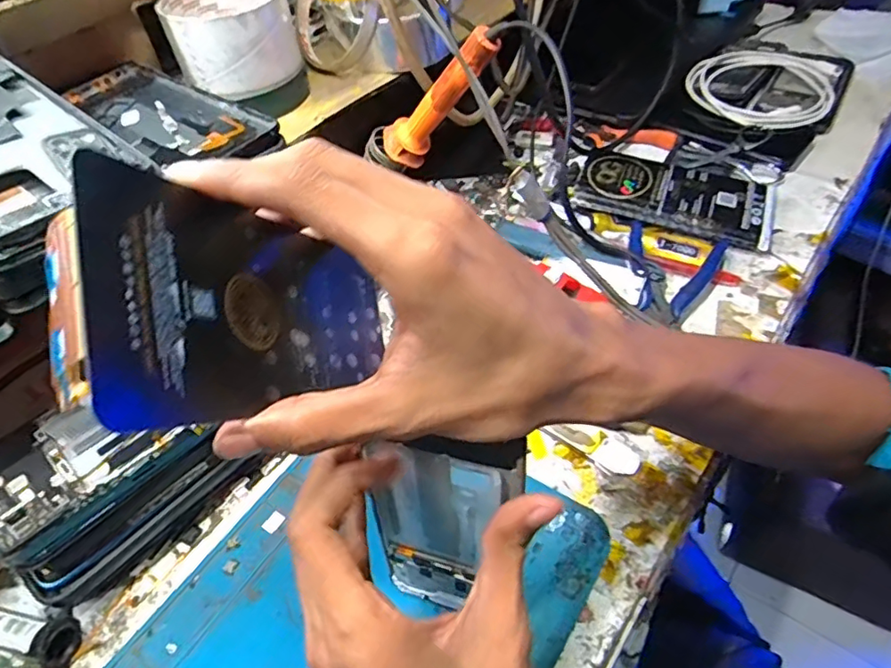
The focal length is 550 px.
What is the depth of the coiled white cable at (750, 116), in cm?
58.1
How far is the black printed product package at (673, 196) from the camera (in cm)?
48.9
